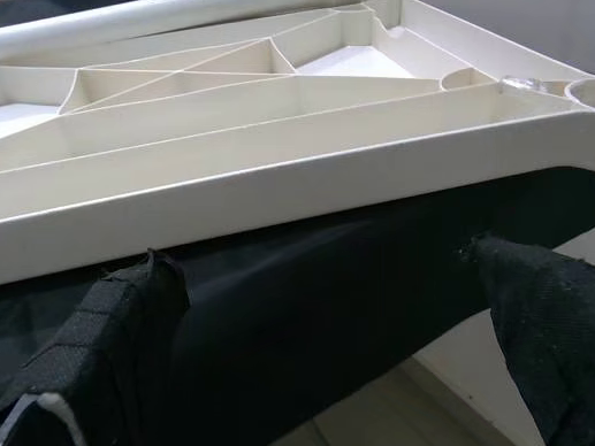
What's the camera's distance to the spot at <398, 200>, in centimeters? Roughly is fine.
26
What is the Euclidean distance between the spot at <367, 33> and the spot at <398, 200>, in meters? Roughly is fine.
0.28
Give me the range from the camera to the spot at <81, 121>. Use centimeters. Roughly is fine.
32
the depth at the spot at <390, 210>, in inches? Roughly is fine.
10
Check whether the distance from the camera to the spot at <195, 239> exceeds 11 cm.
yes
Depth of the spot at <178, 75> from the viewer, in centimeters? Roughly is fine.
36
